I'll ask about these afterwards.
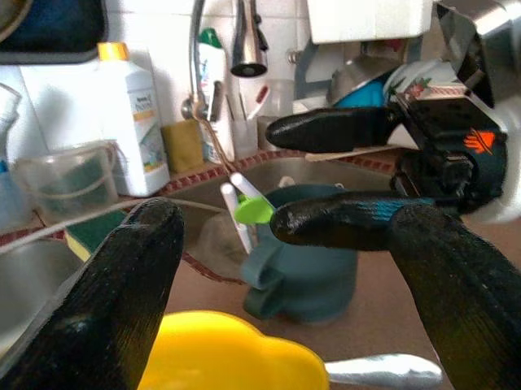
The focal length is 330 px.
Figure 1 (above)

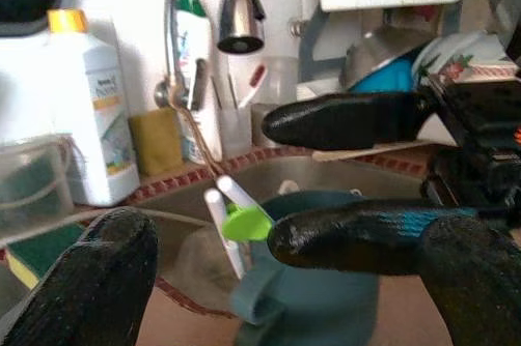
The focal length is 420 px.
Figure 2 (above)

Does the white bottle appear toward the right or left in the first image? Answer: Left.
